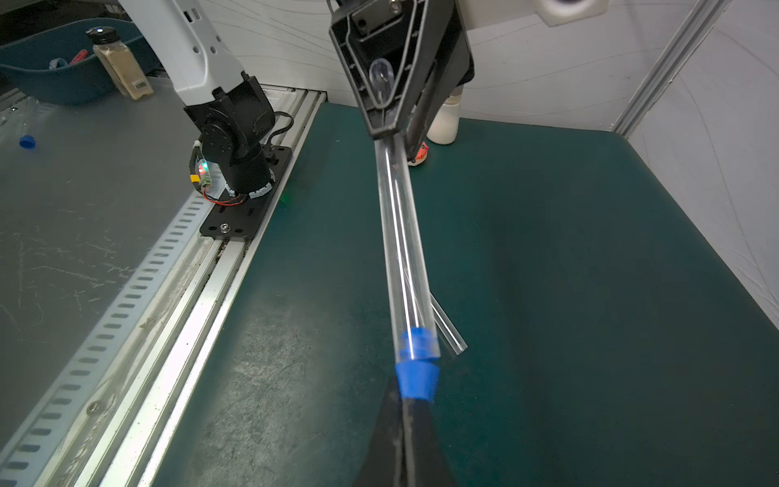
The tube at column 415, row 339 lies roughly 1.8 centimeters from the fingertips.
